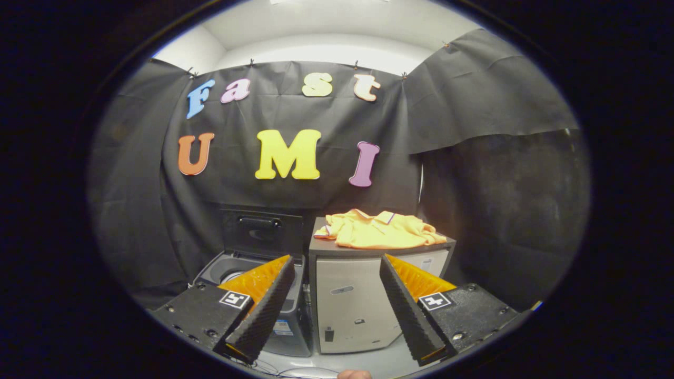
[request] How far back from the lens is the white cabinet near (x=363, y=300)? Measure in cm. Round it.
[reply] 35
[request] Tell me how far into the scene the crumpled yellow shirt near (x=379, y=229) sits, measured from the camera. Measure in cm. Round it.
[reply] 48
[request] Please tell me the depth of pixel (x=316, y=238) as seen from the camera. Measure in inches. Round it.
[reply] 16
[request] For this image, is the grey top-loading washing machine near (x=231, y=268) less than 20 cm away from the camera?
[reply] no
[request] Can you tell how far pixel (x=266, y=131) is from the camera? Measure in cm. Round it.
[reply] 84
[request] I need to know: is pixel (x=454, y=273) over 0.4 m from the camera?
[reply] yes
